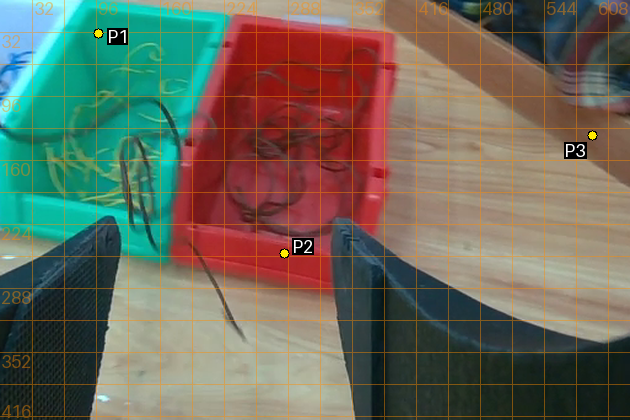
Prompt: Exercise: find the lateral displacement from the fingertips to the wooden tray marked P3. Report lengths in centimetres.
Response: Right by 25.5 centimetres.

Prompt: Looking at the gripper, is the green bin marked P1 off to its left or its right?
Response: Left.

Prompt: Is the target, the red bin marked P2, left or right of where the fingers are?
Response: Right.

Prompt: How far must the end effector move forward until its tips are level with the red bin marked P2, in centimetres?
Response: About 8.3 centimetres.

